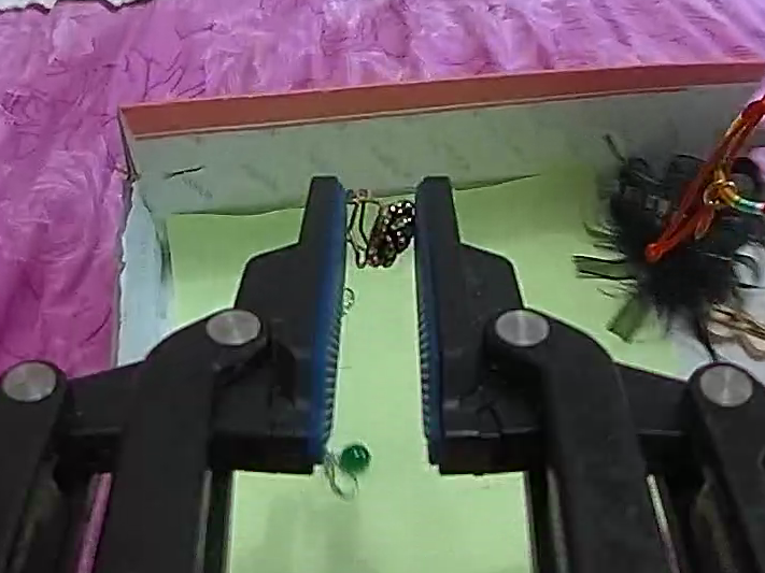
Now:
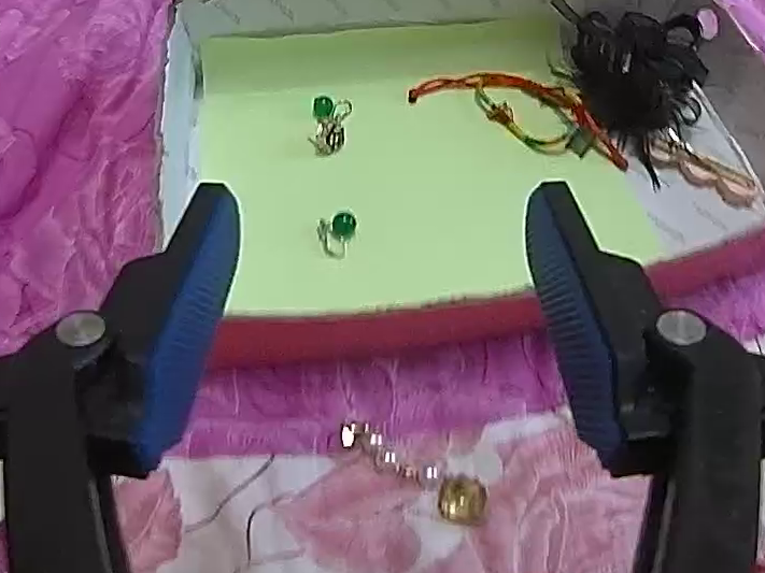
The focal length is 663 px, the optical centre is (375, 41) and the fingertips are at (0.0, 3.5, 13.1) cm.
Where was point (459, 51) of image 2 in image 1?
[481, 219]
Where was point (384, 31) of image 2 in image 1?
[388, 200]
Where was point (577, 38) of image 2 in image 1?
[617, 187]
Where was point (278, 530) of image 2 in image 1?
out of view
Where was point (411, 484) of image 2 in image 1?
out of view
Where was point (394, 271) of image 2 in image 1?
[419, 510]
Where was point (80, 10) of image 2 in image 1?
[24, 164]
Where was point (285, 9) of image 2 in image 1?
[267, 180]
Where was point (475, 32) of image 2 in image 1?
[497, 195]
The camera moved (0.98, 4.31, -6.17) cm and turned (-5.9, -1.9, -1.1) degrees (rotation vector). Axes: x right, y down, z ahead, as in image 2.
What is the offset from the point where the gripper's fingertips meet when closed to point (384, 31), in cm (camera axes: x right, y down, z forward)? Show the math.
In image 1: (388, 200)
Lens distortion: small
Corrected for the turn = (388, 200) rotated by (5.9, 1.9, 1.1) degrees = (407, 130)
Parallax in y = 130 − 31 = 99 px
Pixels from centre = 130 − 41 = 89 px
Depth = (focal length × move down − pixels from centre × move ahead) / parallax = (663 × 4.31 − 89 × (-6.17)) / 99 = (2857.53 − (-549.13)) / 99 = 3406.66 / 99 = 34.4 cm
Right of the camera = (x − centre x) × depth / focal length = (384 − 375) × 34.4 / 663 = 0.5 cm
Down from the camera = (y − centre y) × depth / focal length = (31 − 41) × 34.4 / 663 = -0.5 cm
Offset = (right, down, depth) − fingertips = (0.5, -0.5, 34.4) − (0.0, 3.5, 13.1) = (0.5, -4.0, 21.3) cm
Is that point where the fingertips would close? no
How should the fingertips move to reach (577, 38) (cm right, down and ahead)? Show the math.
In image 1: (617, 187)
Lens distortion: too large to triangulate
Depth by eye ≈ 34.9 cm
Right of the camera ≈ 11.0 cm
Down from the camera ≈ -0.2 cm
Offset = (right, down, depth) − fingertips = (11.0, -0.2, 34.9) − (0.0, 3.5, 13.1) = (11.0, -3.7, 21.8) cm
Is that point where the fingertips would close? no
